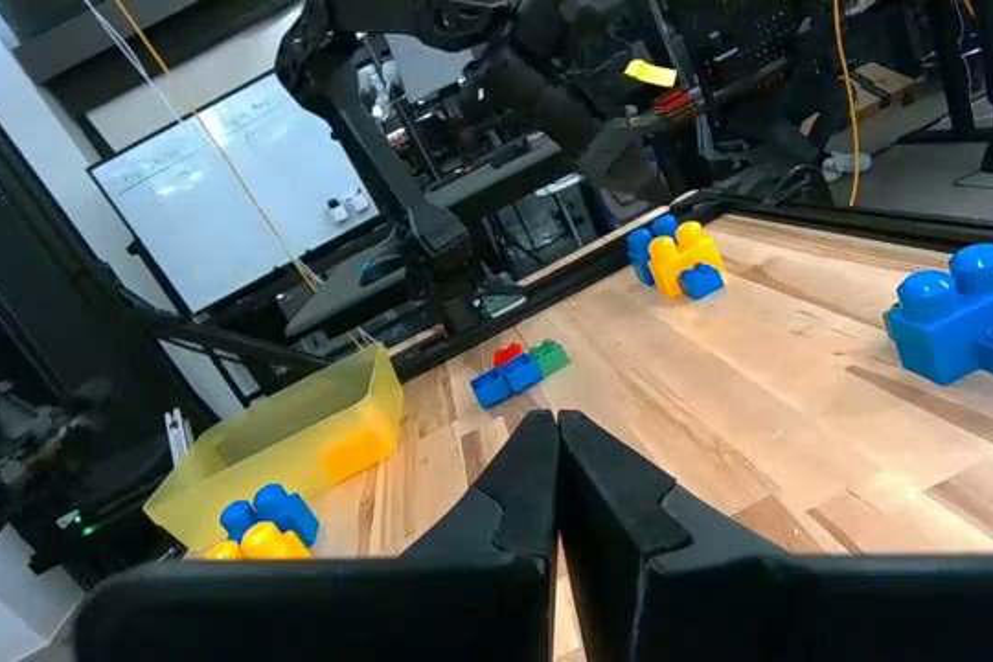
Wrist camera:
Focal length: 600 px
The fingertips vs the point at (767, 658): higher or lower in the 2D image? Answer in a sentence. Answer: The fingertips are higher in the 2D image.
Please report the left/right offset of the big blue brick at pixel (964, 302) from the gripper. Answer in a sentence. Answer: Taken left-right from the claw, the big blue brick at pixel (964, 302) is located 23.5 centimetres to the right.
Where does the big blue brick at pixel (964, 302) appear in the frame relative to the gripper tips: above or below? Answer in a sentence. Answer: In the frame, the big blue brick at pixel (964, 302) is above the gripper tips.
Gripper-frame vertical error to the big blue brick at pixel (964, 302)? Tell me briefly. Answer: Move the gripper 4.0 centimetres down.
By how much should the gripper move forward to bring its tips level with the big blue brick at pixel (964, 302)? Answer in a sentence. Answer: The along-axis distance from the fingertips to the big blue brick at pixel (964, 302) works out to 20.8 centimetres.
